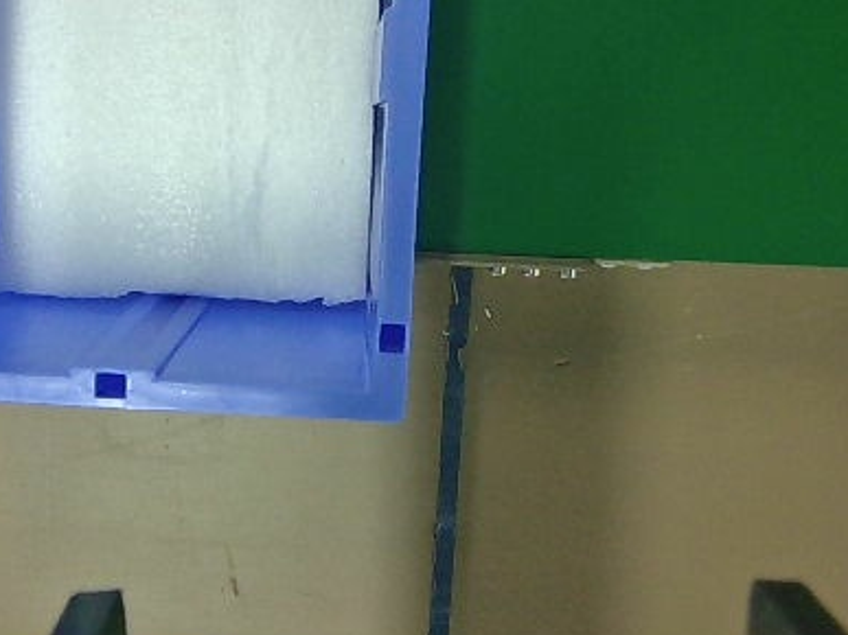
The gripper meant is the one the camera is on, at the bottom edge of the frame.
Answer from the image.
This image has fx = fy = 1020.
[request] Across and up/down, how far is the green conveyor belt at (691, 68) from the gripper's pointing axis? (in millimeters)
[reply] right 119 and up 100
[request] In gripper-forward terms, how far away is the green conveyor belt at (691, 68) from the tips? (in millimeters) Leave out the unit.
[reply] 251
